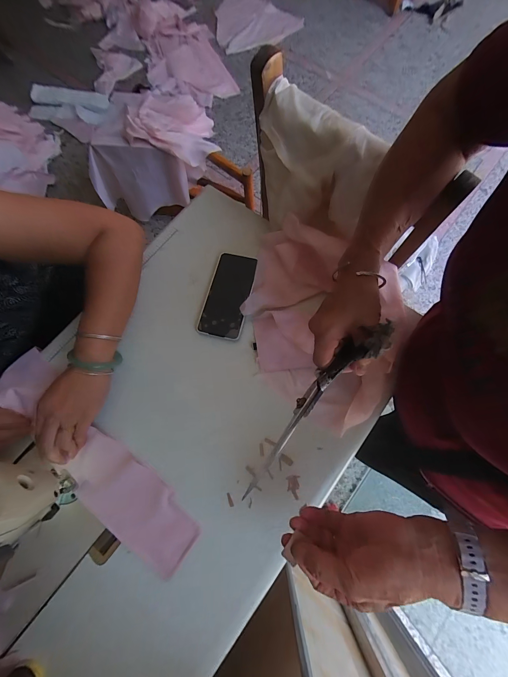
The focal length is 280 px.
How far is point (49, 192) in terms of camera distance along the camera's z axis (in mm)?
1424

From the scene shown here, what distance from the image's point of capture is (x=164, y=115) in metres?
1.079

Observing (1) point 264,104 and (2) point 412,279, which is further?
(2) point 412,279

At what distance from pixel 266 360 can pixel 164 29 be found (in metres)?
2.276

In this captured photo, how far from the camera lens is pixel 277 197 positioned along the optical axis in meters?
0.471

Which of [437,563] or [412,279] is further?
[412,279]

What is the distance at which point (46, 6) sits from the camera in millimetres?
1683

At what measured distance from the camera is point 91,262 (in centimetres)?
43.0

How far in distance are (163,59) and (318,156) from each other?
1.955 m

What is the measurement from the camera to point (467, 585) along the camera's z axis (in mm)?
226

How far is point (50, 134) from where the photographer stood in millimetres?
1439

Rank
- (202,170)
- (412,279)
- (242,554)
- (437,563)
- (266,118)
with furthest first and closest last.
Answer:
(202,170) > (412,279) > (266,118) > (242,554) > (437,563)

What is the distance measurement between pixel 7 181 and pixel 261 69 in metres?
1.587

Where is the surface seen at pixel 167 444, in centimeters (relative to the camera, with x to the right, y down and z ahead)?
(-13.0, 16.0, 42.2)

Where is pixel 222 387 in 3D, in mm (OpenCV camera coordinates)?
(-50, 78, 449)

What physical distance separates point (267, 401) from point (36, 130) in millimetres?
2022

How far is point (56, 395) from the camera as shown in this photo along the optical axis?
394 mm

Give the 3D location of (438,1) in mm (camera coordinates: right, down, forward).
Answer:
(1071, -1957, 1627)

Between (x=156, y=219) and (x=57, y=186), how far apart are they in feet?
1.895

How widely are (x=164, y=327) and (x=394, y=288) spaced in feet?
1.232

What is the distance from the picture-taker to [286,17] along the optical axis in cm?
165.0

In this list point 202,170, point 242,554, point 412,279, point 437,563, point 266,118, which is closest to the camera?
point 437,563

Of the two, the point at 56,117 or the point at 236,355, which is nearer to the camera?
the point at 236,355
